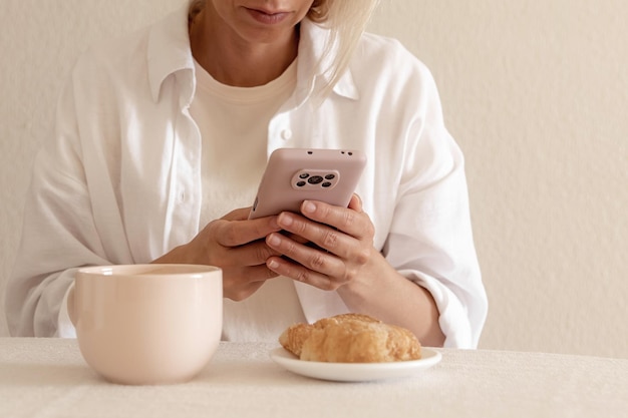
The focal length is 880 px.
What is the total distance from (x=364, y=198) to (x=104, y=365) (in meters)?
0.68

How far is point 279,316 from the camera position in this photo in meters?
1.25

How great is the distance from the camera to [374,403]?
0.59 m

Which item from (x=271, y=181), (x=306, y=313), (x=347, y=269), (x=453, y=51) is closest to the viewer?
(x=271, y=181)

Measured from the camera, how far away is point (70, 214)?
1.26m

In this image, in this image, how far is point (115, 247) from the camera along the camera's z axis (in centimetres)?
128

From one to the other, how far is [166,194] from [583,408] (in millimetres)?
778

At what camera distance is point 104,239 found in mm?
1281

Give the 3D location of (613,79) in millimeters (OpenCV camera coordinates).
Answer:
(605, -262, 1770)

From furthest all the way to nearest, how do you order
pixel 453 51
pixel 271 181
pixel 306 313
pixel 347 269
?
pixel 453 51, pixel 306 313, pixel 347 269, pixel 271 181

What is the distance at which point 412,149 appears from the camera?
1.30 metres

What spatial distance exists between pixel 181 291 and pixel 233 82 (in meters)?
0.75

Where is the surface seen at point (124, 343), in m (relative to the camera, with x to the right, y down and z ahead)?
(-0.14, 0.10, 0.63)

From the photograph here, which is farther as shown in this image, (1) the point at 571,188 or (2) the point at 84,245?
(1) the point at 571,188

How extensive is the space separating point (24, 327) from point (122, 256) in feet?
0.56

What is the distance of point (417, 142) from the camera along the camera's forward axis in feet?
4.28

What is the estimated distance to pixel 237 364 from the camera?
0.72 meters

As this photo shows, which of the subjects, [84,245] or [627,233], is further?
[627,233]

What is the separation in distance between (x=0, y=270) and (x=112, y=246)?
651mm

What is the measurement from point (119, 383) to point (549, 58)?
1.35 metres

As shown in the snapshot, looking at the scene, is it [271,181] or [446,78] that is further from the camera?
[446,78]

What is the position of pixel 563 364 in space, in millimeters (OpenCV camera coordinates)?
(211, 132, 741)

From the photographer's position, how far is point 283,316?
1.25 m
